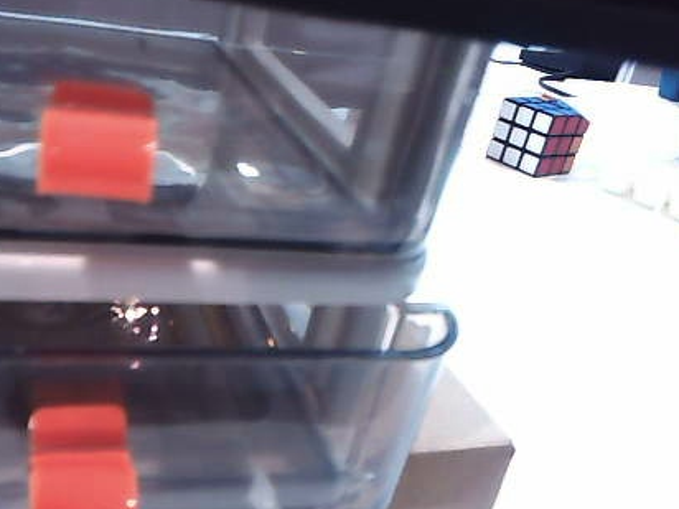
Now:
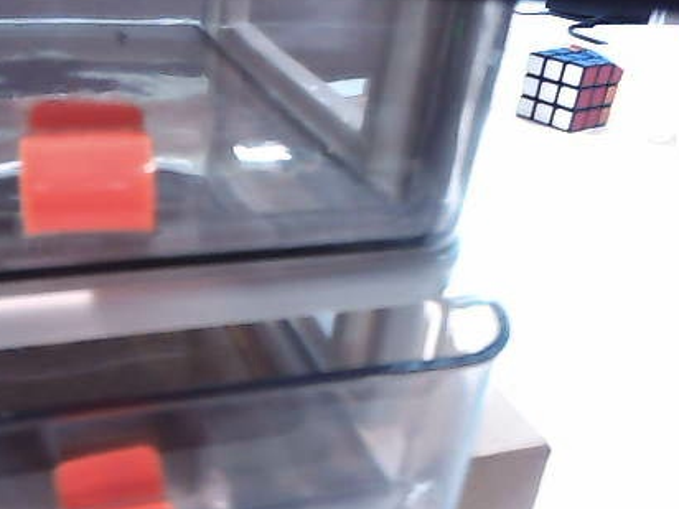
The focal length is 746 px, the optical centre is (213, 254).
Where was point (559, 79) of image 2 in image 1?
[529, 126]
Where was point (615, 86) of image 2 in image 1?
[581, 137]
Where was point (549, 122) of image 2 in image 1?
[517, 166]
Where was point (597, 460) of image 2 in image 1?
[545, 478]
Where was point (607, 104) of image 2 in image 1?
[572, 153]
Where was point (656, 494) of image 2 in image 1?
out of view
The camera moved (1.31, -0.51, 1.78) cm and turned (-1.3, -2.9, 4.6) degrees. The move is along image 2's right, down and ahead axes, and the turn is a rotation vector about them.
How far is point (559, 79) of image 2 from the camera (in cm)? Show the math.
Same point in image 1: (529, 126)
Lens distortion: small
Without the rotation = (529, 126) rotated by (1.3, 2.9, -4.6) degrees = (564, 78)
Parallax in x = 564 − 559 = 5 px, too small to triangulate
Estimated depth ≈ 66.5 cm
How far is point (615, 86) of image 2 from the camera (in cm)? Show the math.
Same point in image 1: (581, 137)
Lens distortion: small
Without the rotation = (581, 137) rotated by (1.3, 2.9, -4.6) degrees = (619, 85)
Parallax in x = 619 − 615 = 4 px, too small to triangulate
Estimated depth ≈ 66.5 cm
